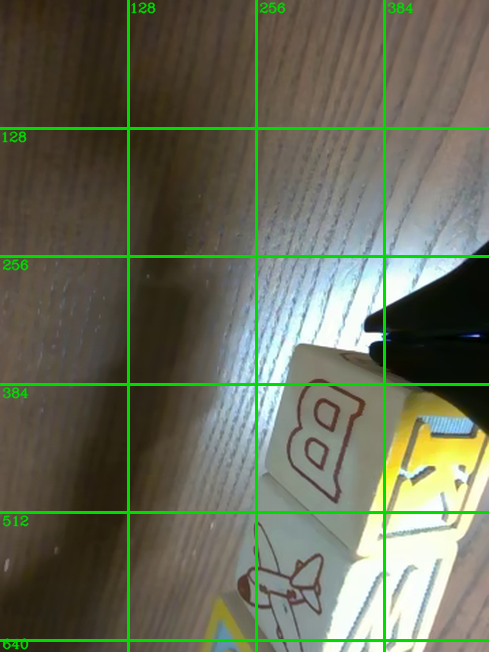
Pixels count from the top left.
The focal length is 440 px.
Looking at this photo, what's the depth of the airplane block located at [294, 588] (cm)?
9 centimeters
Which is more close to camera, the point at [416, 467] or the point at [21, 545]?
the point at [416, 467]
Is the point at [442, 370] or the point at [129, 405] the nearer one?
the point at [442, 370]
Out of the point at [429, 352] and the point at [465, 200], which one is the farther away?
the point at [465, 200]
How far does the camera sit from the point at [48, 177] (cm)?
14 centimeters
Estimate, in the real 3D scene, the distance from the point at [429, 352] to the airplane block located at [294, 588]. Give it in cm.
6 centimeters
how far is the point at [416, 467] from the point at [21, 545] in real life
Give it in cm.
15 centimeters
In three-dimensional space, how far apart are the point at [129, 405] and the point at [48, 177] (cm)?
8 centimeters
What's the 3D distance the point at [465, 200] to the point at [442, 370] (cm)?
12 centimeters
